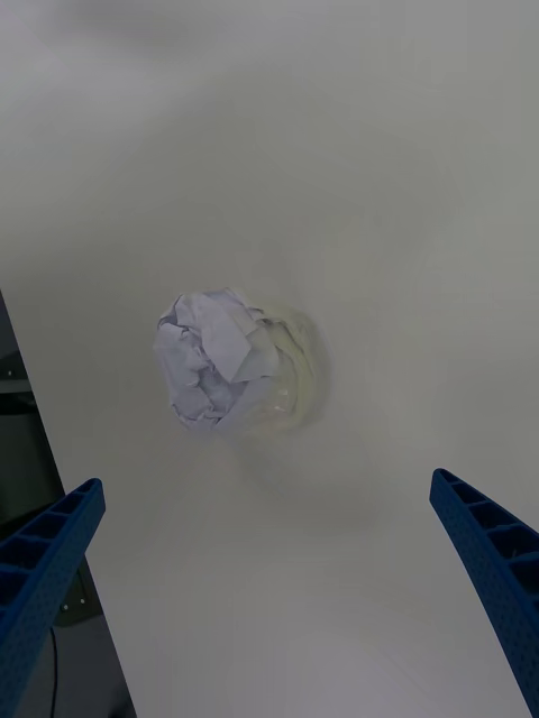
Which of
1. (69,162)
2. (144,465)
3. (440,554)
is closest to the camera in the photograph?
(440,554)

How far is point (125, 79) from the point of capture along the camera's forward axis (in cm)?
28.0

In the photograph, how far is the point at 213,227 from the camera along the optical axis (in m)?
0.262

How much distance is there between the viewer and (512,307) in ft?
0.768

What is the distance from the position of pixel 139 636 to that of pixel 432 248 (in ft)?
0.895

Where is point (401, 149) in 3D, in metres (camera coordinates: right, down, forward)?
(0.078, -0.122, 0.251)

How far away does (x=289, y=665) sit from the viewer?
23.4 centimetres

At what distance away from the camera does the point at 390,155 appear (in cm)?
25.1

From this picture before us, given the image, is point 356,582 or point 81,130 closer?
point 356,582

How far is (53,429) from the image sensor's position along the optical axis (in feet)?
0.869

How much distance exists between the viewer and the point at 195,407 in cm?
18.6

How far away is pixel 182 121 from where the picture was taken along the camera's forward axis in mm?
272

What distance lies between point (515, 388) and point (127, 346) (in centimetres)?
21.8

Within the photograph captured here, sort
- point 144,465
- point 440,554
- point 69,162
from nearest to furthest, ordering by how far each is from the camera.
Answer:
1. point 440,554
2. point 144,465
3. point 69,162

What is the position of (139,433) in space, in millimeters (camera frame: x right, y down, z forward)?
(-73, 41, 257)

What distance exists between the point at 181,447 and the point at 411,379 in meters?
0.134

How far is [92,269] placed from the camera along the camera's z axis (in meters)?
0.271

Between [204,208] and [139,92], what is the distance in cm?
9.2

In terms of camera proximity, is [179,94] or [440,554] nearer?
[440,554]

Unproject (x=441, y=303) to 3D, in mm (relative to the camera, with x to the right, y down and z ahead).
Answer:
(96, -32, 240)

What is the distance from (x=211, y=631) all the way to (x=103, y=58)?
0.357 meters

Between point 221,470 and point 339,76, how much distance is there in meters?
0.241

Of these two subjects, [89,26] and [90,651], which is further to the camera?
[89,26]
